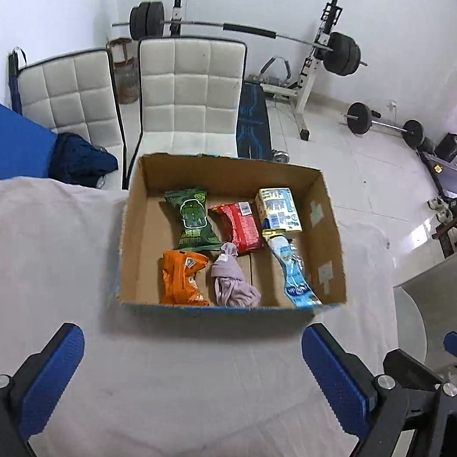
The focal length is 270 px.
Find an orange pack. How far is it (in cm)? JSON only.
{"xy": [181, 277], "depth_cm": 40.4}
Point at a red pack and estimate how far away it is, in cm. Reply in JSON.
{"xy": [240, 226], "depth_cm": 46.6}
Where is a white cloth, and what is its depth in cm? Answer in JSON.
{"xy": [7, 264], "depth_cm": 43.8}
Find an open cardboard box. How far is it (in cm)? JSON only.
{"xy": [128, 251], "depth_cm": 38.6}
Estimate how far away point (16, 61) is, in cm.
62.0
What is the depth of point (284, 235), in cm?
44.0
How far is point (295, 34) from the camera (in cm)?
137.7
